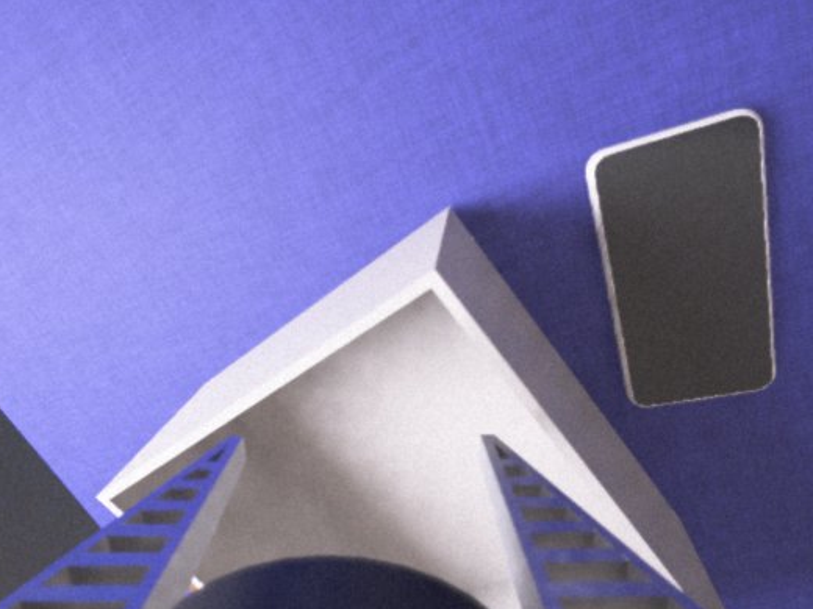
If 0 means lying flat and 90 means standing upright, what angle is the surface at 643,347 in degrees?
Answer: 0 deg
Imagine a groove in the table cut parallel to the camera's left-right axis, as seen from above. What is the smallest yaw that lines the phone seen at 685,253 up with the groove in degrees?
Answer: 72 deg
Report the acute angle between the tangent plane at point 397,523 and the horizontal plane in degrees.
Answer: 0 deg
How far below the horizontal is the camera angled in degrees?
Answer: 65 deg
